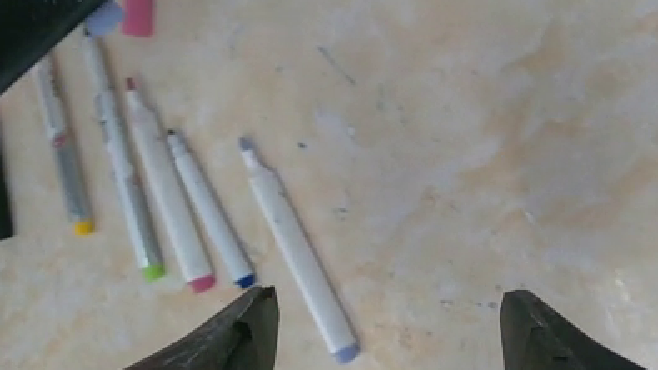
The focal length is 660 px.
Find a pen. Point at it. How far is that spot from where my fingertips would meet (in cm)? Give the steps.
Where the fingertips would meet: pixel (391, 302), depth ~ 14.9 cm
Pen: pixel (132, 199), depth ~ 33.1 cm
Forward = object depth - fingertip depth = 33.1 - 14.9 = 18.2 cm
Right of the fingertips ~ -13.7 cm
Down from the fingertips ~ -2.8 cm
Total distance = sqrt(forward**2 + right**2 + down**2) = sqrt(18.2**2 + (-13.7)**2 + (-2.8)**2) = 23.0 cm
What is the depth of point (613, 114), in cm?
23.2
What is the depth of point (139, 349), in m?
0.36
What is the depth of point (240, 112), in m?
0.30
